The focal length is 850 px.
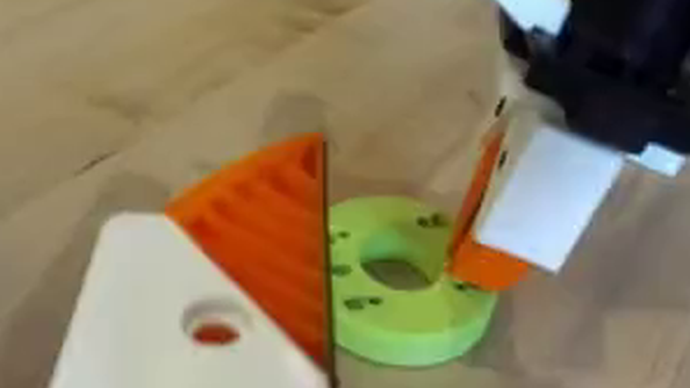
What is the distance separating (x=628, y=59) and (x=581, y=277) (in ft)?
0.538

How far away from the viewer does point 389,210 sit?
0.403 metres

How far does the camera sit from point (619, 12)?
10.56 inches

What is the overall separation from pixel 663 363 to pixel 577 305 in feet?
0.141

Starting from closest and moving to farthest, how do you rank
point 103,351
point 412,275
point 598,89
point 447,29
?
point 103,351, point 598,89, point 412,275, point 447,29

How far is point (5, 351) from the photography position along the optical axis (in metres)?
0.340

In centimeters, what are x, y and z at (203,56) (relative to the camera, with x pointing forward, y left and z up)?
(52.0, 8.8, 8.5)

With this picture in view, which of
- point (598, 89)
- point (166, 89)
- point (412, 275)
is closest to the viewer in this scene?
point (598, 89)

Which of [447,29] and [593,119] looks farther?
[447,29]

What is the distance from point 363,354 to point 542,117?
0.133 m

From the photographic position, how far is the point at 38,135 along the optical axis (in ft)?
1.452

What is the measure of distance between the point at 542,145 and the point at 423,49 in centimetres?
28.5

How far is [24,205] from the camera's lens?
0.403 metres

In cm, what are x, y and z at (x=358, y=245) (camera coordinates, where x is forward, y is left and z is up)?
(38.4, -0.6, -2.2)

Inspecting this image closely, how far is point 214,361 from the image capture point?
10.3cm

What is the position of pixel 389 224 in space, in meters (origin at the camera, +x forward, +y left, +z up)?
(0.397, -0.020, -0.014)

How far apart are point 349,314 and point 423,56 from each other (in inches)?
9.66

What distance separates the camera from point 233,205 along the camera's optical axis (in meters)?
0.136

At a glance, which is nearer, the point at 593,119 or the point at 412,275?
the point at 593,119

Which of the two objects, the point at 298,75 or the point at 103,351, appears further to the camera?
the point at 298,75

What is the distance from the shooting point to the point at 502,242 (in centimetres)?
30.8

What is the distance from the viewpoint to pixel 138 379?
10.0 centimetres

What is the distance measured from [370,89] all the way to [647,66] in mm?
252
